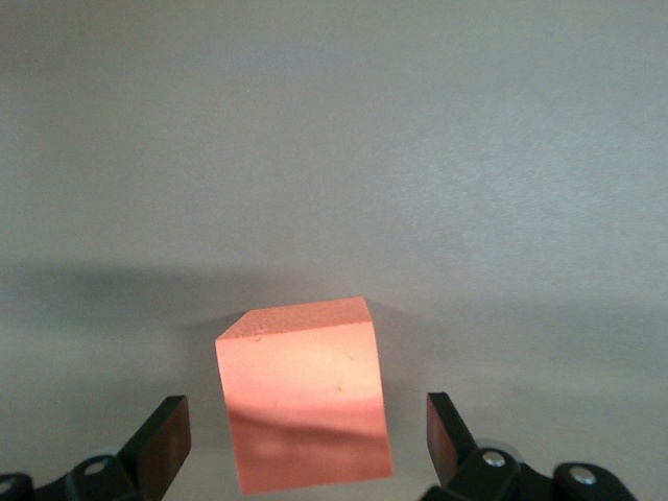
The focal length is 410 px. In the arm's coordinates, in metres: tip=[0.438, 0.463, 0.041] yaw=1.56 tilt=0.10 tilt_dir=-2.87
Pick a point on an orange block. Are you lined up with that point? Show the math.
Orange block: pixel (300, 373)
Going straight down, the gripper lands at: (309, 399)
Gap right in the image ≈ -0.002 m
Gap up in the image ≈ 0.015 m
Image right, in the arm's axes = (cos(yaw), sin(yaw)) = (cos(1.56), sin(1.56)) = (0.011, 1.000)
Image up, in the arm's axes = (-sin(yaw), cos(yaw)) = (-1.000, 0.011)
Move = gap right * image right + gap up * image up = -0.002 * (0.011, 1.000) + 0.015 * (-1.000, 0.011) = (-0.015, -0.002) m
Goal = tip + move = (0.438, 0.463) + (-0.015, -0.002) = (0.423, 0.461) m
Length of the move = sqrt((-0.015)^2 + (-0.002)^2) = 0.015 m
Lined up (within 0.02 m)? 0.015 < 0.02, so yes
